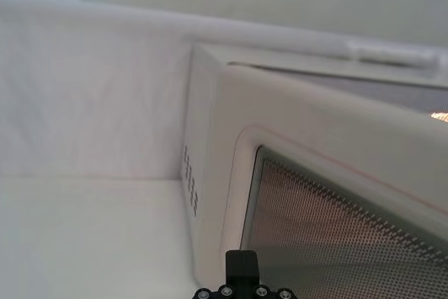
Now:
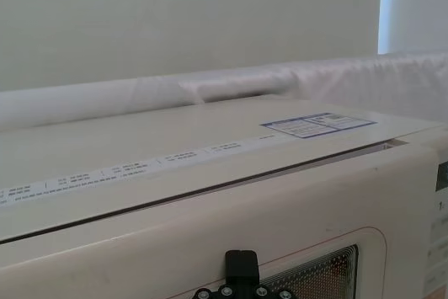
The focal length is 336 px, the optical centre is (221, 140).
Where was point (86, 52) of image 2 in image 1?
[277, 7]
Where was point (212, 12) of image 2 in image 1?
out of view
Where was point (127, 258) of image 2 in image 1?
[362, 93]
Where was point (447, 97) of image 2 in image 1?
out of view
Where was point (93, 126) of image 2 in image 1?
[288, 55]
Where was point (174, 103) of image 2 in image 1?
[337, 56]
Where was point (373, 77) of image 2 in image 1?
out of view
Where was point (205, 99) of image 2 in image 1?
[359, 58]
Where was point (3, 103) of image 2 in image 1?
[233, 28]
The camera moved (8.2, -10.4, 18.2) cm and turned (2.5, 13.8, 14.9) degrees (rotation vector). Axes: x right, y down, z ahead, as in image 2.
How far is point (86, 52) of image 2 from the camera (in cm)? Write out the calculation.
Same point in image 1: (277, 7)
Lens distortion: small
With the camera's turn undone = (277, 7) rotated by (-2.5, -13.8, -14.9) degrees = (163, 24)
Shift in x = 163 − 86 = 77 px
Pixels from centre = 163 − 221 = -58 px
Depth = (focal length × move right − pixels from centre × move ahead) / shift = (336 × 8.2 − (-58) × 18.2) / 77 = (2755.2 − (-1055.6)) / 77 = 3810.8 / 77 = 49.5 cm
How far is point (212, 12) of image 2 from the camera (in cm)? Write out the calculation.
Same point in image 1: out of view, so can't triangulate
Depth ≈ 58.8 cm
